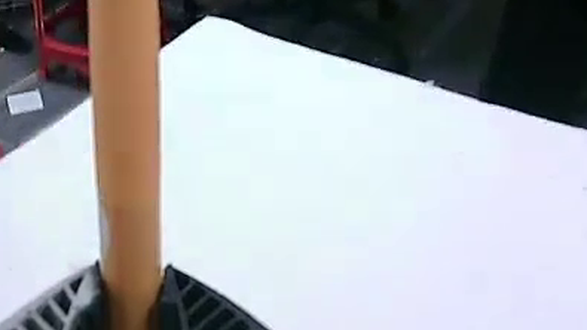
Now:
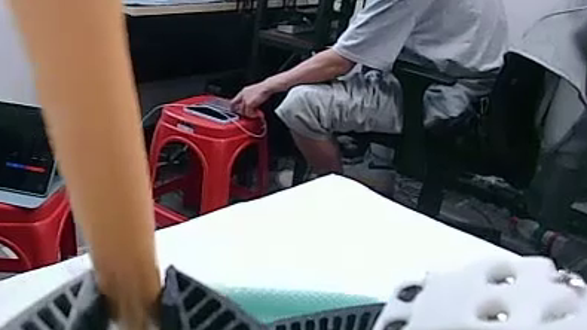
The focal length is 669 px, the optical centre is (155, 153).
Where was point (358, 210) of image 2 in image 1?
[205, 99]
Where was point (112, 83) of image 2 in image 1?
moved
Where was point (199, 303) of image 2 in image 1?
on the gripper
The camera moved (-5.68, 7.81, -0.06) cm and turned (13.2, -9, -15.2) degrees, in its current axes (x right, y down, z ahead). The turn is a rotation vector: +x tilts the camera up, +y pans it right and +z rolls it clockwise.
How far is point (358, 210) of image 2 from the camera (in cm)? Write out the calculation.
Match in image 1: (205, 99)
Lens distortion: small
Corrected for the turn = (205, 99) rotated by (-13.2, 9, 15.2) degrees = (305, 283)
Parallax in y = 283 - 210 = 73 px
Pixels from centre = 283 - 153 = 130 px
Depth = (focal length * move down - pixels from centre * move ahead) / parallax = (669 * 7.81 - 130 * (-0.06)) / 73 = (5224.89 - (-7.8)) / 73 = 5232.69 / 73 = 71.7 cm
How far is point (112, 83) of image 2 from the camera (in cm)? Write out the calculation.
Match in image 1: it moved, so can't triangulate
Depth by eye: about 9.8 cm
